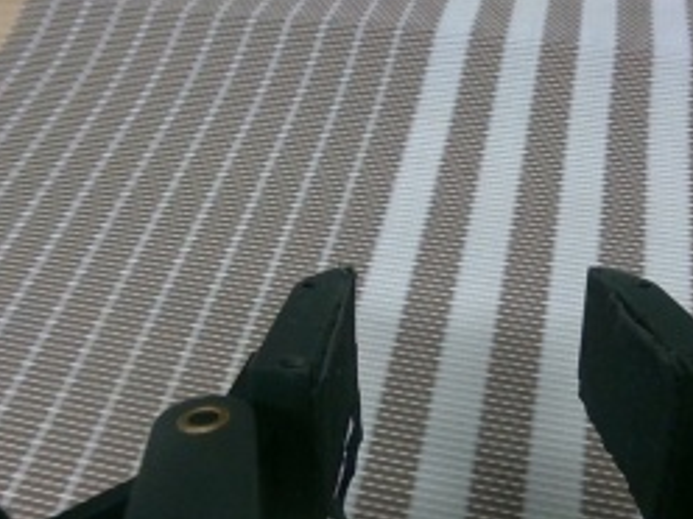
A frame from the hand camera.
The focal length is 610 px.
The estimated distance from the surface at (180, 277) to the surface at (462, 361) is 0.077 m.
Comparing the surface at (599, 397) with the surface at (526, 174), the object at greater depth is the surface at (526, 174).
Comparing how far the surface at (180, 277) and the surface at (462, 361) are from the camera, the nearer is the surface at (462, 361).
Depth-wise, the surface at (680, 241) exceeds the surface at (532, 500) by 0.027 m.
In this image, the depth of the surface at (602, 244) is roughly 0.151 m.
